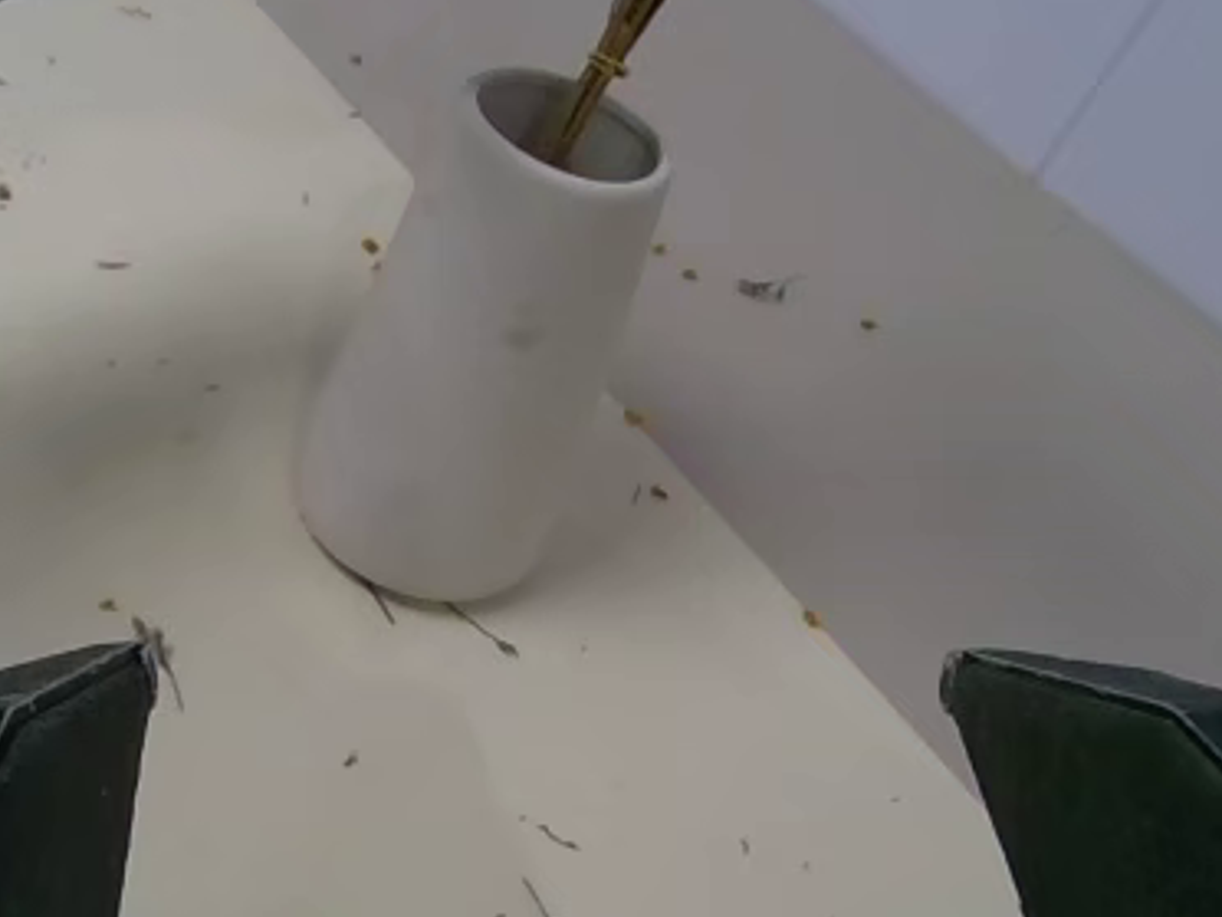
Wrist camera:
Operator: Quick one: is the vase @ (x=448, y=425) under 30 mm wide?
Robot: No
